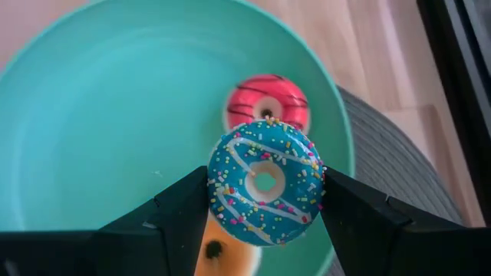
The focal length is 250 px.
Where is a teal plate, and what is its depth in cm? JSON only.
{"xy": [116, 85], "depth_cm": 16.0}
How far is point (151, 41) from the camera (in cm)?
16.1
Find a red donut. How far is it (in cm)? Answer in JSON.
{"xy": [266, 96], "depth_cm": 14.0}
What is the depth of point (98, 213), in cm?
14.5
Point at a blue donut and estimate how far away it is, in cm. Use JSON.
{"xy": [265, 217], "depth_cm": 9.0}
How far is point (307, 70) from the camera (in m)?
0.145
